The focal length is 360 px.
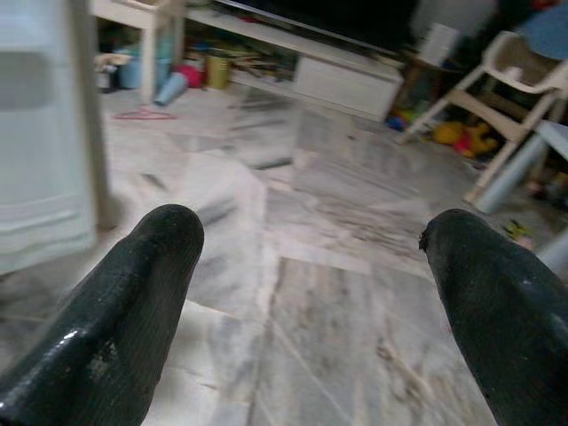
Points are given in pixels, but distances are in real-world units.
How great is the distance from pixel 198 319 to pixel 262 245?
330 mm

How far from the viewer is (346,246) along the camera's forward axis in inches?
49.90

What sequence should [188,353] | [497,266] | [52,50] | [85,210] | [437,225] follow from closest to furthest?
[497,266]
[437,225]
[52,50]
[85,210]
[188,353]

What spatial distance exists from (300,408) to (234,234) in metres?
0.545

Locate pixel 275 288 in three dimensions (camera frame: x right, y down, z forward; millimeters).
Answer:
(-26, 237, 1049)

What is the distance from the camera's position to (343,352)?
95.4 centimetres

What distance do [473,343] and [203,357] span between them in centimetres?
87.1

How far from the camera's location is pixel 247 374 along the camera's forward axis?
2.786 ft

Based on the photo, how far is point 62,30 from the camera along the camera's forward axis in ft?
1.371

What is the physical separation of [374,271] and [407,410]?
0.437 meters

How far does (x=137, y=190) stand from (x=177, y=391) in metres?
0.673

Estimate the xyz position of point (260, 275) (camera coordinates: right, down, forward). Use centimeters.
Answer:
(-7.2, 20.2, 106.9)

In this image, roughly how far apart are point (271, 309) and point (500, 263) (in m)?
0.960

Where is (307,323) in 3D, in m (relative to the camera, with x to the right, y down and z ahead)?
(0.064, 0.320, 0.990)

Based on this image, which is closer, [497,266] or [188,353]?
[497,266]

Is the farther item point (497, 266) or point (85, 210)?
point (85, 210)

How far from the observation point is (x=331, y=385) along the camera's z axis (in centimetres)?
88.1

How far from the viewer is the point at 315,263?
1.165 m

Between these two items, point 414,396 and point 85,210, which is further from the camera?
point 414,396

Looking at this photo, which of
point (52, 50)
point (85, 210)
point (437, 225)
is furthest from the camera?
point (85, 210)

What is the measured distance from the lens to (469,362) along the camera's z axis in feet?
0.262

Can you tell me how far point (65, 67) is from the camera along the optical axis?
1.468 feet

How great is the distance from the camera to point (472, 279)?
0.255 ft
